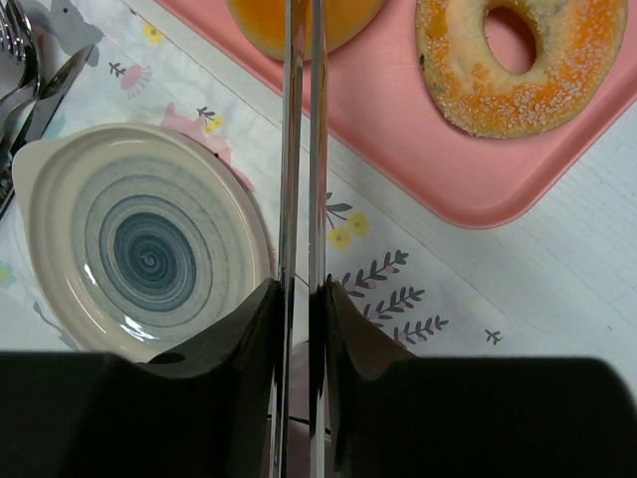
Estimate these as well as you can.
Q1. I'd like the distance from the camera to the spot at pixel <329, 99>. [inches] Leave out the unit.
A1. 8.8

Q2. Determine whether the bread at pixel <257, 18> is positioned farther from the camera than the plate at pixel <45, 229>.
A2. No

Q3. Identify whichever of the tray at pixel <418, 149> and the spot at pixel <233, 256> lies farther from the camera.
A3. spot at pixel <233, 256>

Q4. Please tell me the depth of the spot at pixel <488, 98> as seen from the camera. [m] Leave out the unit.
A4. 0.173

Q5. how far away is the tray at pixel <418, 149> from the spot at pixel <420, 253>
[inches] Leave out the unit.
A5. 2.4

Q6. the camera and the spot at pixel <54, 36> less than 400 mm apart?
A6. Yes

